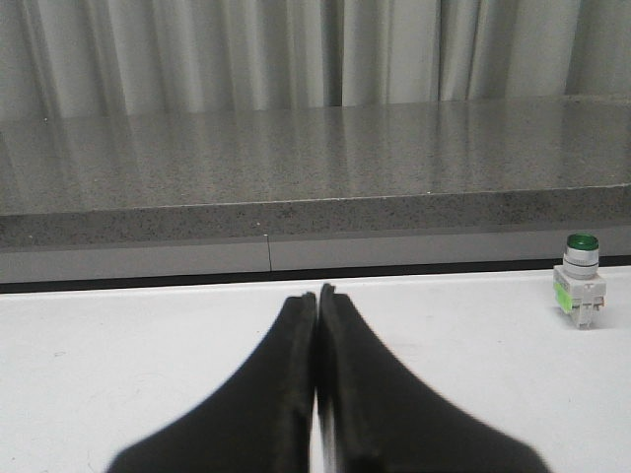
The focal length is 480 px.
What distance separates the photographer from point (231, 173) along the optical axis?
624mm

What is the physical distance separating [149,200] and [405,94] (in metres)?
0.699

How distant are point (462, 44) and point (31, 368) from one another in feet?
3.122

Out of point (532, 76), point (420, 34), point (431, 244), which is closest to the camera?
point (431, 244)

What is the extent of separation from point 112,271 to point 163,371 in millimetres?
189

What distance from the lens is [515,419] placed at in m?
0.344

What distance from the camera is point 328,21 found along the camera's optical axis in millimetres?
1020

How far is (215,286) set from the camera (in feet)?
1.798

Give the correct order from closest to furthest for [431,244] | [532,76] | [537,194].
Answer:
[537,194], [431,244], [532,76]

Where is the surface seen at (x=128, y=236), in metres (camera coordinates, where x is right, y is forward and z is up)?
(-0.205, 0.530, -0.024)

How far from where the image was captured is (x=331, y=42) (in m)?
1.039

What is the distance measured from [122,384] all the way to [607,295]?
45.6 cm

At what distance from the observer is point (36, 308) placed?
526 millimetres

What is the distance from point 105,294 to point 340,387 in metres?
0.530

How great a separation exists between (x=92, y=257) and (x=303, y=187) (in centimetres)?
25.1

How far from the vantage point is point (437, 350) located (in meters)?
0.420

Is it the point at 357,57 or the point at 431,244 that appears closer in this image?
the point at 431,244

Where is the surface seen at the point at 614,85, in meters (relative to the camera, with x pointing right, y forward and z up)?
(0.680, 1.111, 0.295)

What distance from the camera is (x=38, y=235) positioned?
1.737 ft

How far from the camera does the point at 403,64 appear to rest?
3.426 ft

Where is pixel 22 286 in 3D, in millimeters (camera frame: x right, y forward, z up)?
(-340, 563, -83)

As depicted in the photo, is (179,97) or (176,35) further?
(179,97)

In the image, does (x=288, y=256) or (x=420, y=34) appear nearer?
(x=288, y=256)
